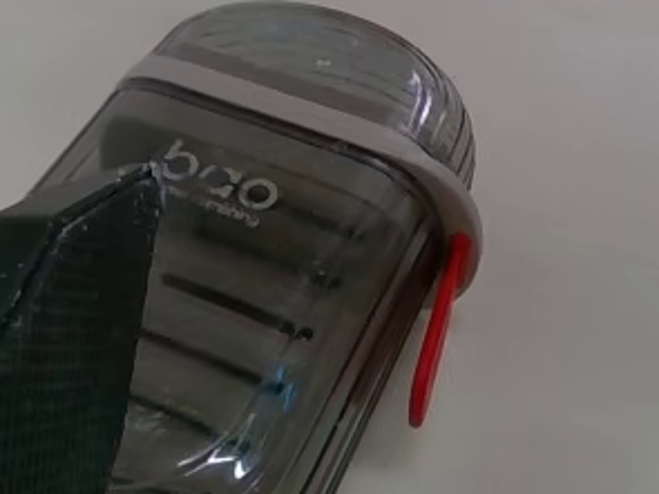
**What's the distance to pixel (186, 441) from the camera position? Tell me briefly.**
12.7 centimeters or so.

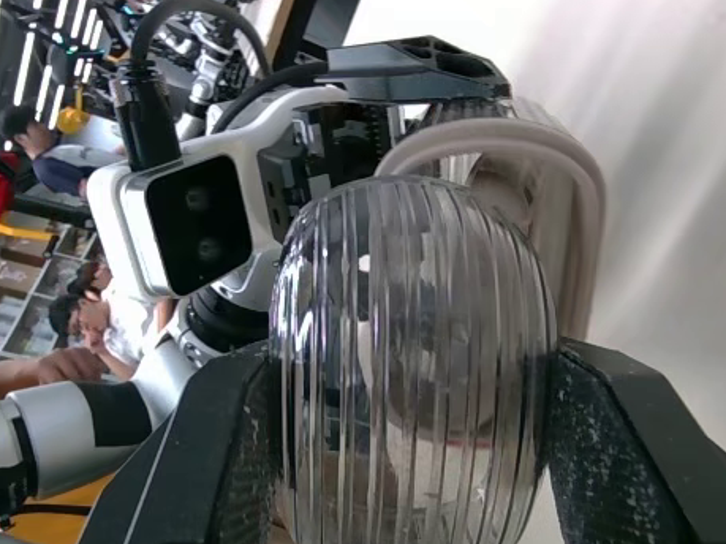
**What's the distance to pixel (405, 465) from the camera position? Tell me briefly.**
8.7 centimeters or so.

